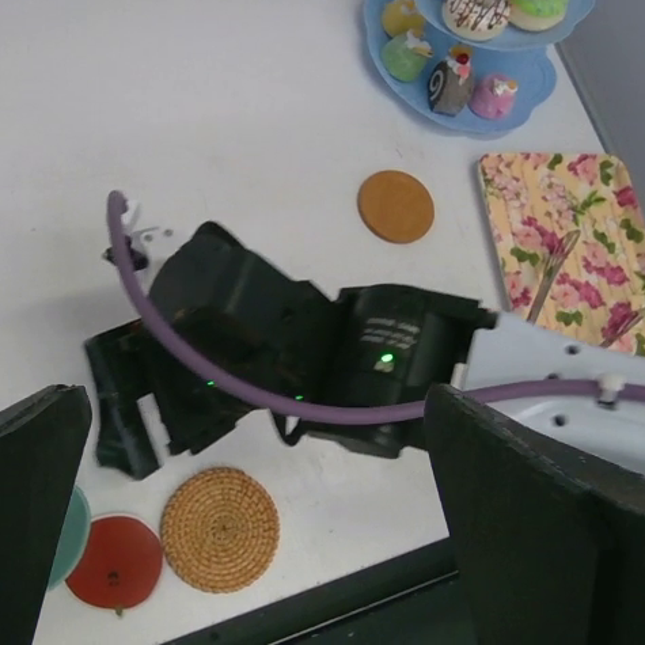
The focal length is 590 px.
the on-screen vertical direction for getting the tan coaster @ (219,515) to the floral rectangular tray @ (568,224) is up
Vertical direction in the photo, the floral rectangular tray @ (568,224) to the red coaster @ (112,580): down.
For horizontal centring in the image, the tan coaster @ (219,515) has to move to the right.
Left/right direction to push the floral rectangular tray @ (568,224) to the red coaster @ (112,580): left.
